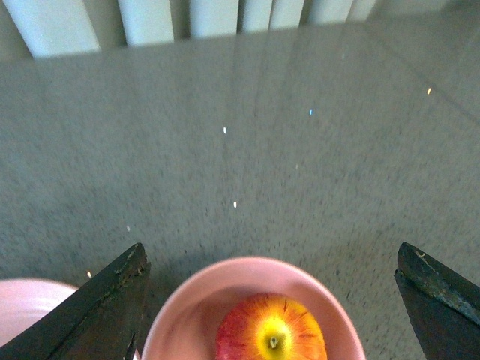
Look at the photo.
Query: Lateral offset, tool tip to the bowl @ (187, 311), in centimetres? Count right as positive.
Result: -4.4
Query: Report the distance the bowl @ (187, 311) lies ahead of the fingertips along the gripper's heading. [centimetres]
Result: 5.2
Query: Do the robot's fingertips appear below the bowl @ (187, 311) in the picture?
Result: no
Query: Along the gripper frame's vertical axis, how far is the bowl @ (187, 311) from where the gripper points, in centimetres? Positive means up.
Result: -10.3
